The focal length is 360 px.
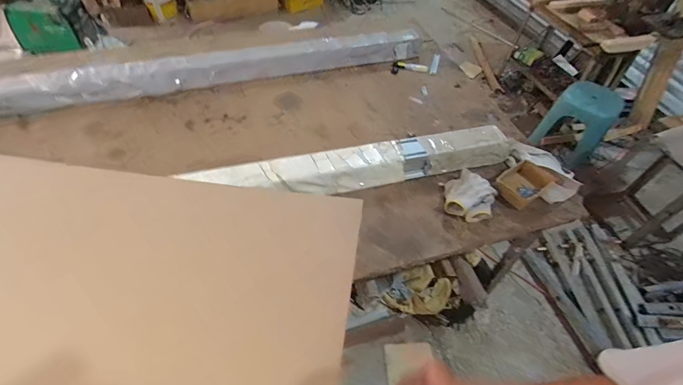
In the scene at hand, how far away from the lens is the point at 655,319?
161.8cm

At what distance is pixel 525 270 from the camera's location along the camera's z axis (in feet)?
6.094

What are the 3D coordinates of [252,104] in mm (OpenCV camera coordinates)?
(-318, -316, 1291)

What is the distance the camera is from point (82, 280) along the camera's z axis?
82.8 centimetres

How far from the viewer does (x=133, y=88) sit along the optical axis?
122.9 cm

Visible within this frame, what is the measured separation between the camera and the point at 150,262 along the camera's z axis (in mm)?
890

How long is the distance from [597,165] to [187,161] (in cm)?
241.1

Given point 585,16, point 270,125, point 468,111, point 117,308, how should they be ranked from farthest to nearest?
point 585,16 > point 468,111 > point 270,125 > point 117,308

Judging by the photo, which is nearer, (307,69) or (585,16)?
(307,69)

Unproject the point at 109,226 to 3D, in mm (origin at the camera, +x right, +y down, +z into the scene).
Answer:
(-564, 83, 878)

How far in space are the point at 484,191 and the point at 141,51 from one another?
1.398 m

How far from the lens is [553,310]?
1.739 metres

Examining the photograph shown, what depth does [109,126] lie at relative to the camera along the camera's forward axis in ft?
3.886

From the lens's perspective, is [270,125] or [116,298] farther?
[270,125]

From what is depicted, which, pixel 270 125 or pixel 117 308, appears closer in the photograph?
pixel 117 308

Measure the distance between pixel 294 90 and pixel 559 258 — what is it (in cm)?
161.6

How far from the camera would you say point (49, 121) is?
3.799 feet

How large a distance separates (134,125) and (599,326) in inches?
83.49

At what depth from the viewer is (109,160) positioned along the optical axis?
3.593 feet

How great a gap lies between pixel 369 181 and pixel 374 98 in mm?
437

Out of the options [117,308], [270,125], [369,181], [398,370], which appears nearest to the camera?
[117,308]

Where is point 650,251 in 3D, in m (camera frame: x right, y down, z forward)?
(1.707, 0.327, 1.991)

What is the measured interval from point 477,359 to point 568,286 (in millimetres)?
646
